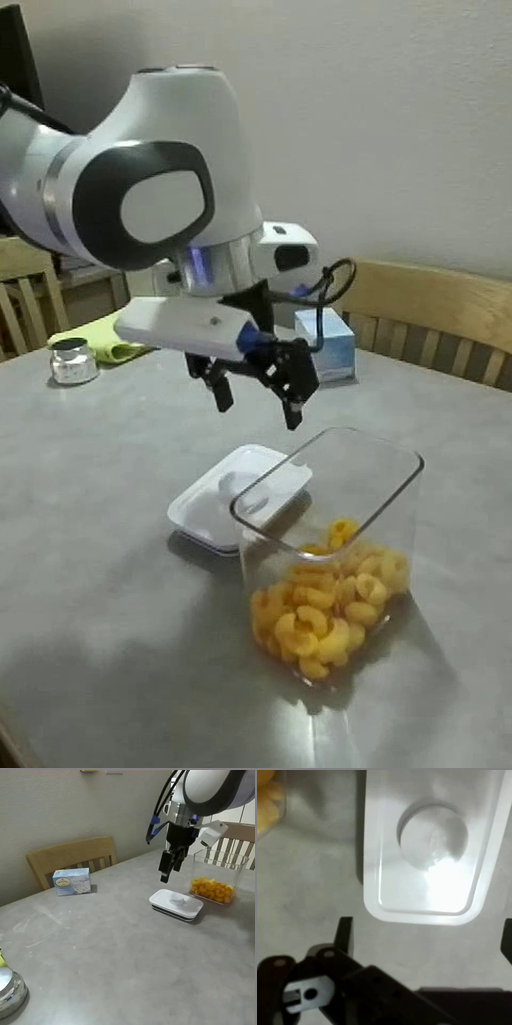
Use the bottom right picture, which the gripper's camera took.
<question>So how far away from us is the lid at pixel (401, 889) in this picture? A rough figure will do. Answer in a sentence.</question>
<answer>The distance between the camera and the lid at pixel (401, 889) comes out to 274 millimetres.</answer>
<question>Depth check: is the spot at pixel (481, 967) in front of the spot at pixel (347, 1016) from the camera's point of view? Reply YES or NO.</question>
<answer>NO.</answer>
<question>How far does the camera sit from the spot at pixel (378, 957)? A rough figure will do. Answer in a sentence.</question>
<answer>Measured from the camera, the spot at pixel (378, 957) is 320 millimetres away.</answer>
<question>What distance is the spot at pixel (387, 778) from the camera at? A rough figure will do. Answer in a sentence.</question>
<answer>The photo places the spot at pixel (387, 778) at a depth of 224 millimetres.</answer>
